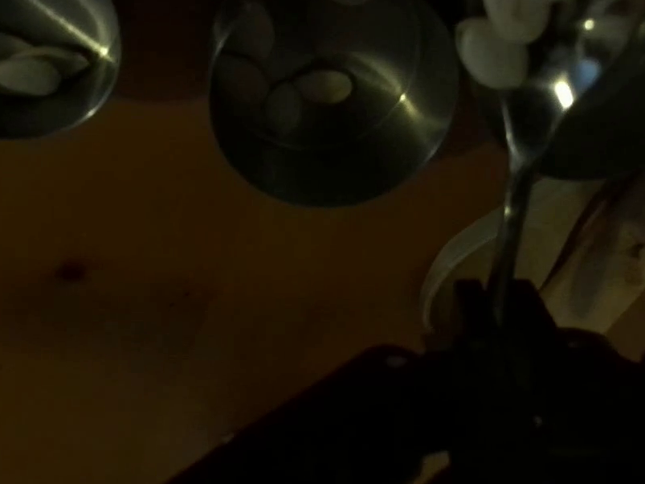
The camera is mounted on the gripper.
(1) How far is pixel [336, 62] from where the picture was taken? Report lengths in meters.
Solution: 0.190 m.
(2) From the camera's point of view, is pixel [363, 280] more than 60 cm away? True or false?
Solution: False.
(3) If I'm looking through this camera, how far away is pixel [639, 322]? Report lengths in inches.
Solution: 9.2 in.
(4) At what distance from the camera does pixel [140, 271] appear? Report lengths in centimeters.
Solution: 23.5 cm.
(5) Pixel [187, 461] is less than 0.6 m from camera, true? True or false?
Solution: True.
